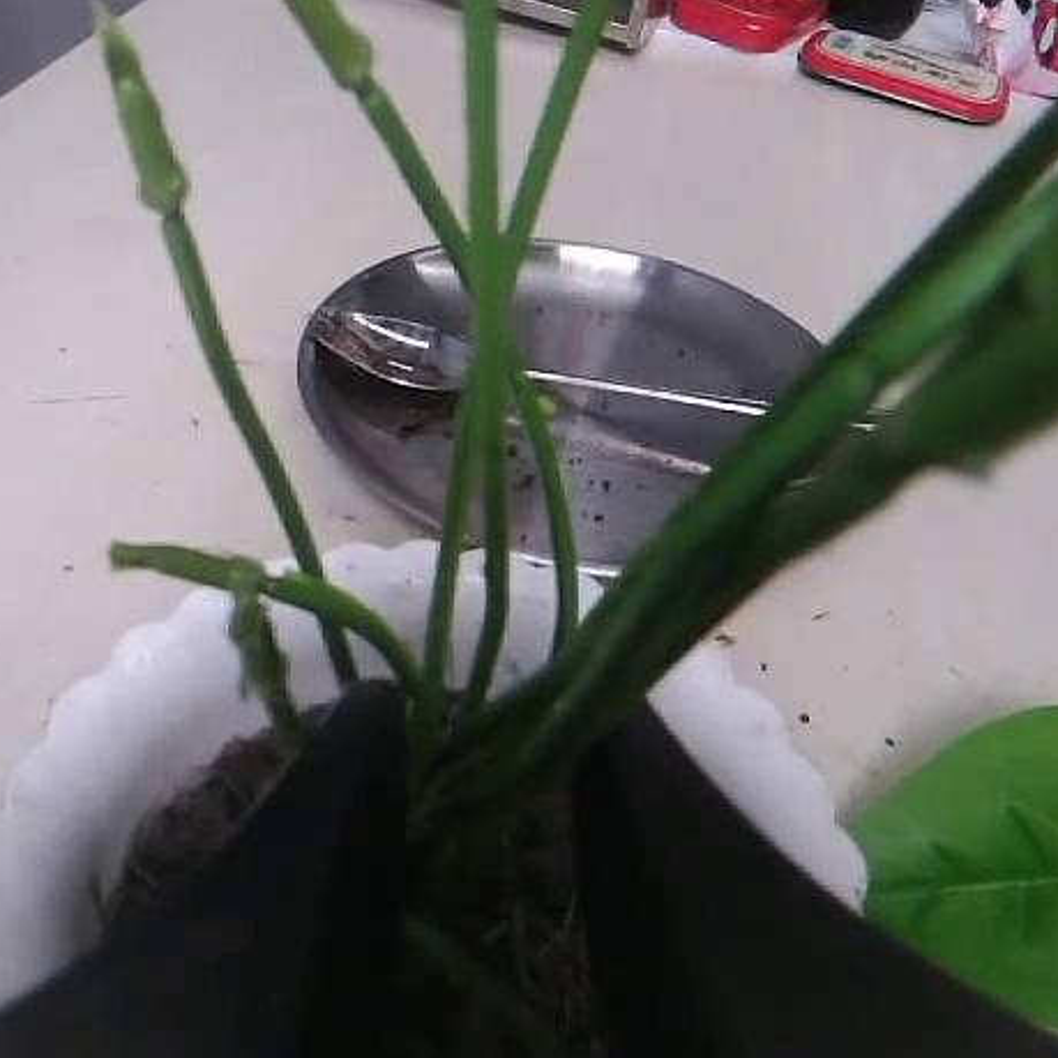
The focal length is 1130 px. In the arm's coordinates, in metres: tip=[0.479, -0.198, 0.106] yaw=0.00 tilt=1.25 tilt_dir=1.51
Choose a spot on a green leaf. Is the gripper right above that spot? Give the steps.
Green leaf: pixel (1015, 854)
Spot straight below the gripper: below the picture
Gap right in the picture: about 0.143 m
Gap up in the picture: about 0.076 m
Picture right, in the arm's axes = (cos(yaw), sin(yaw)) = (cos(0.00), sin(0.00)) = (1.000, 0.000)
Picture up, in the arm's axes = (-sin(yaw), cos(yaw)) = (0.000, 1.000)
Move = gap right * picture right + gap up * picture up = 0.143 * (1.000, 0.000) + 0.076 * (0.000, 1.000) = (0.143, 0.076) m
Target = tip + move = (0.479, -0.198) + (0.143, 0.076) = (0.622, -0.122) m
Distance to move = sqrt(0.143^2 + 0.076^2) = 0.162 m
Lined up (within 0.02 m)? 0.162 >= 0.02, so no
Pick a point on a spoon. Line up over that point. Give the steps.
Spoon: pixel (411, 353)
Spot straight below the gripper: below the picture
Gap right in the picture: about -0.004 m
Gap up in the picture: about 0.250 m
Picture right, in the arm's axes = (cos(yaw), sin(yaw)) = (cos(0.00), sin(0.00)) = (1.000, 0.000)
Picture up, in the arm's axes = (-sin(yaw), cos(yaw)) = (0.000, 1.000)
Move = gap right * picture right + gap up * picture up = -0.004 * (1.000, 0.000) + 0.250 * (0.000, 1.000) = (-0.004, 0.250) m
Target = tip + move = (0.479, -0.198) + (-0.004, 0.250) = (0.475, 0.052) m
Distance to move = sqrt((-0.004)^2 + 0.250^2) = 0.250 m
Lined up before moving (within 0.02 m)? 0.250 >= 0.02, so no
